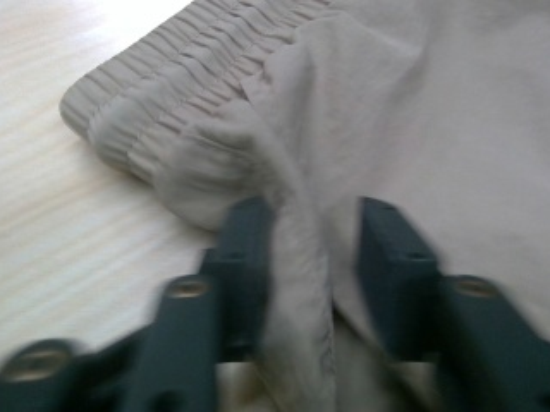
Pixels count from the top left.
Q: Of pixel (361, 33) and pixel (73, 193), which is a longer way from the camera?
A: pixel (361, 33)
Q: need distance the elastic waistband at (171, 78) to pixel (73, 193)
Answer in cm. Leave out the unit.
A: 5.1
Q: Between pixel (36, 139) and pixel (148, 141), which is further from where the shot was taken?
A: pixel (36, 139)
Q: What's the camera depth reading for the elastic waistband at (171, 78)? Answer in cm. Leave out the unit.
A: 12.8
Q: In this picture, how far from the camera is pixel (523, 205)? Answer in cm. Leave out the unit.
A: 12.3
